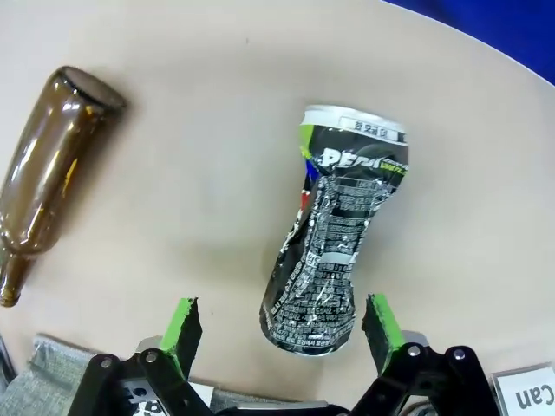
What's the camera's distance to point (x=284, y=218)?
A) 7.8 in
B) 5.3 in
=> A
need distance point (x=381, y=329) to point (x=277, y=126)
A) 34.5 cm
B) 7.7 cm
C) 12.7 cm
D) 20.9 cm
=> C
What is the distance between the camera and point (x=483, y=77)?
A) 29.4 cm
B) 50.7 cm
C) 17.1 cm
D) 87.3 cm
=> C
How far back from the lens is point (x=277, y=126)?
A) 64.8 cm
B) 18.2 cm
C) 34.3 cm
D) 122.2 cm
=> B
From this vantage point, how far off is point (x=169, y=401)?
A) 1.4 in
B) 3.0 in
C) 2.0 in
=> B
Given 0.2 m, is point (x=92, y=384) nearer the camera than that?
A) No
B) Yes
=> B
